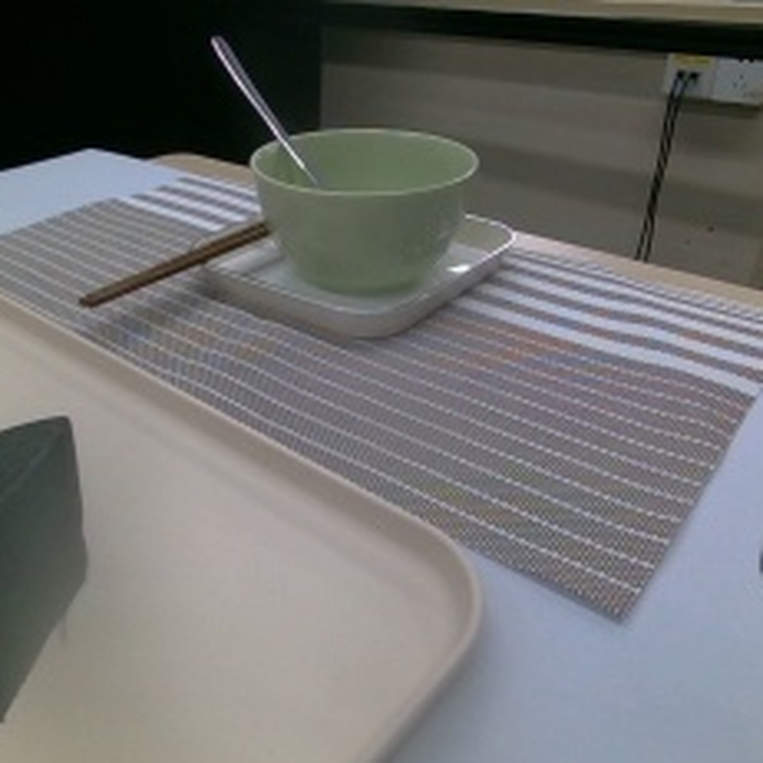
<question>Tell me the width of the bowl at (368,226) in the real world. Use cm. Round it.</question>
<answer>approx. 10 cm</answer>
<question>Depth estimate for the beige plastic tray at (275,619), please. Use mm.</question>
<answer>approx. 206 mm</answer>
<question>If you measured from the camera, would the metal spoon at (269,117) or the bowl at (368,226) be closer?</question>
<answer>the bowl</answer>
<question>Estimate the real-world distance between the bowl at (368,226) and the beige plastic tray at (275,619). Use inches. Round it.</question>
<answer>approx. 8 in</answer>
